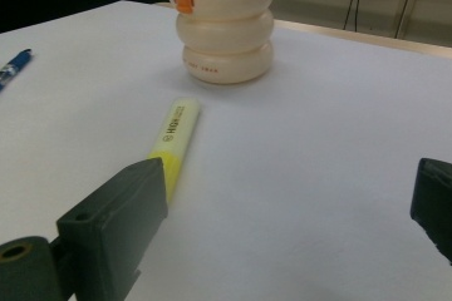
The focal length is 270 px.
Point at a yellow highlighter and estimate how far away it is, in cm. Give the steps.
Location: (168, 151)
Edge pixels: (156, 143), (185, 152)
Apparent size = sqrt((185 - 156)**2 + (152 - 143)**2) = 30 px
Actual size ~ 2.2 cm
Distance from the camera = focal length * actual size / apparent size = 270 * 2.2 / 30 = 19.8 cm
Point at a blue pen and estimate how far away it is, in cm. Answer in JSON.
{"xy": [16, 64], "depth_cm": 32.5}
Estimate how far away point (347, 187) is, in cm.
18.4
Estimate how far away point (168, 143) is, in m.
0.199
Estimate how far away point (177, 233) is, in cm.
15.9
